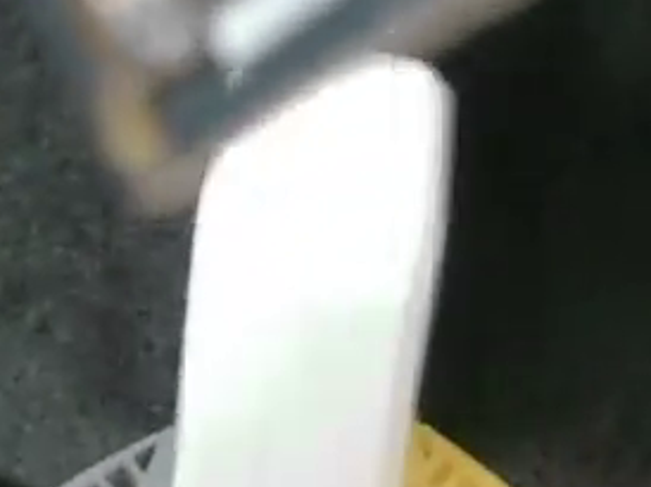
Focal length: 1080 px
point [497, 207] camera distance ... 11.7 cm
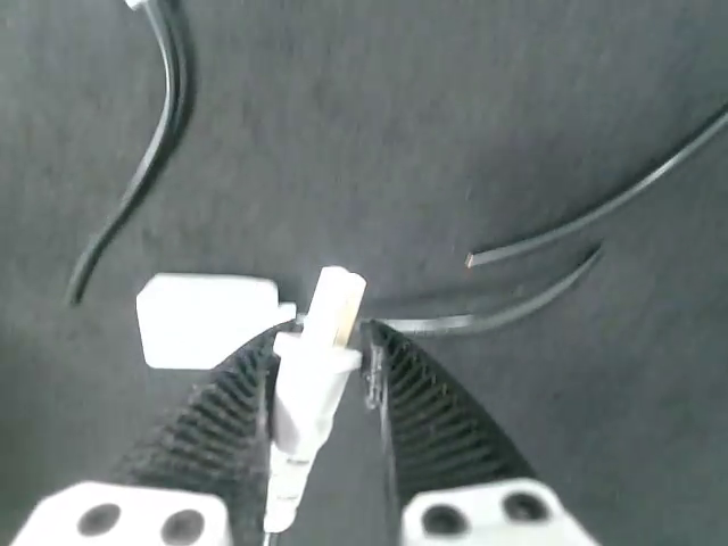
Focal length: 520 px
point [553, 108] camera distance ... 17.1 cm
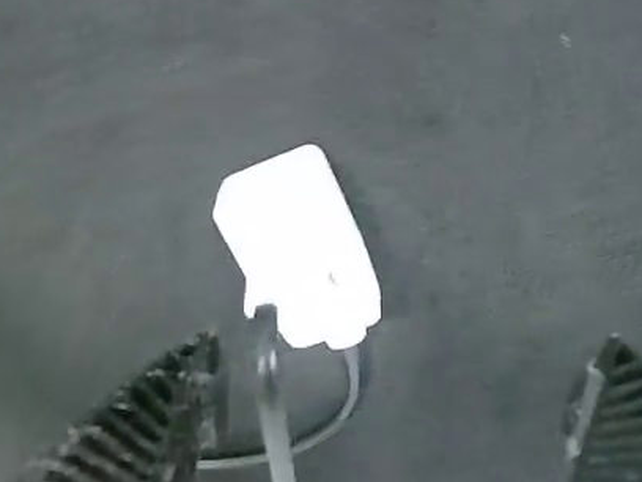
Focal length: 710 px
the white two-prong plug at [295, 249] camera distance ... 18.0 cm
